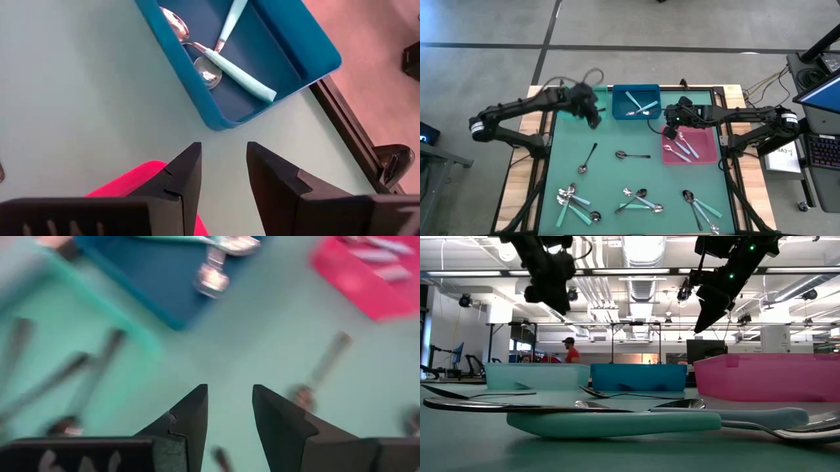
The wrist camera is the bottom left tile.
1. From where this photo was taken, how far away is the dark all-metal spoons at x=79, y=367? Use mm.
Roughly 264 millimeters.
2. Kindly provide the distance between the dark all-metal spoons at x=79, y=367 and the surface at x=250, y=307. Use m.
~0.248 meters
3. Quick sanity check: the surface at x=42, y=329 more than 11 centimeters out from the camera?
yes
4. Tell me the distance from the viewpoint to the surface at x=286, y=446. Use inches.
The depth is 2.8 inches.
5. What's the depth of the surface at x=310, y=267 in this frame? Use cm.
Depth: 35.9 centimeters.
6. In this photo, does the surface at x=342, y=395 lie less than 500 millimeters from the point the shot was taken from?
yes
